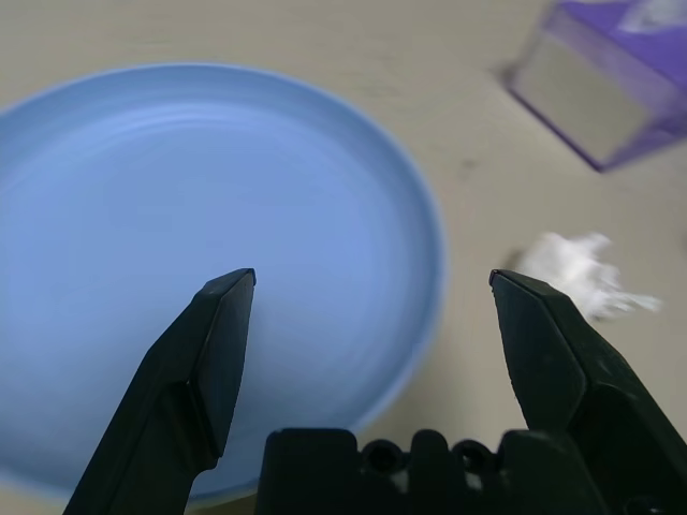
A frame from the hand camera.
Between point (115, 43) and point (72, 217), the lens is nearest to point (72, 217).
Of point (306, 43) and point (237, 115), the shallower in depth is point (237, 115).
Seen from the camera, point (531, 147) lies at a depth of 27.4 centimeters.
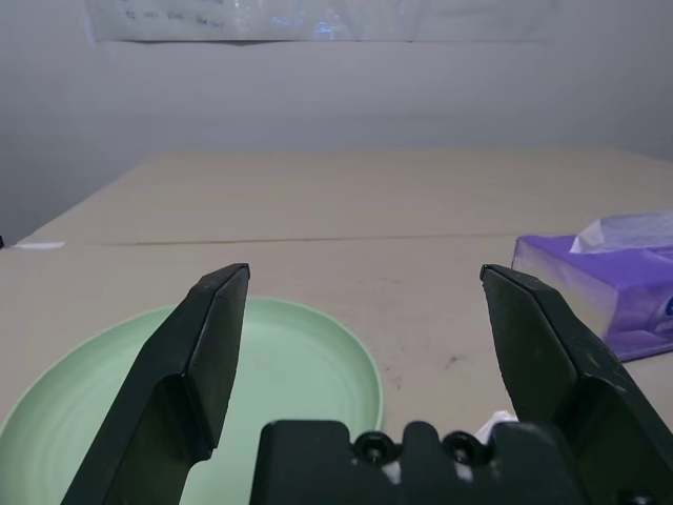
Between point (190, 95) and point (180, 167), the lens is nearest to point (180, 167).
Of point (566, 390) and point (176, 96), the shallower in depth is point (566, 390).
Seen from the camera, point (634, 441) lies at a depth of 6.8 centimeters.
